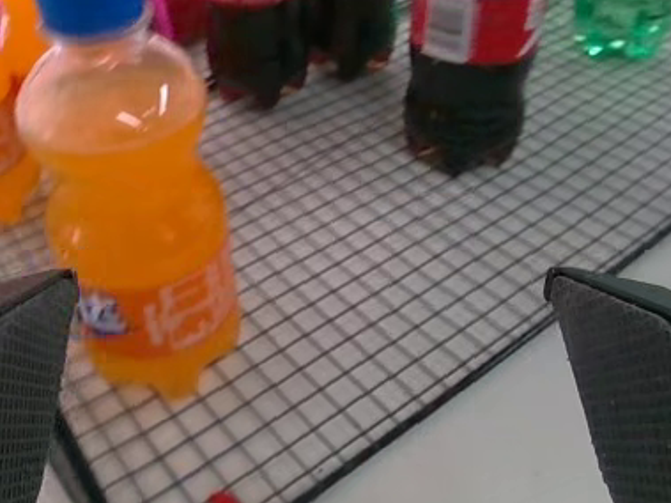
| farther target (point (131, 202), point (360, 39)) | Point (360, 39) |
| farther target (the orange bottle at (133, 213), point (395, 25)) | Point (395, 25) |
| farther target (point (105, 234), point (507, 340)) | Point (507, 340) |
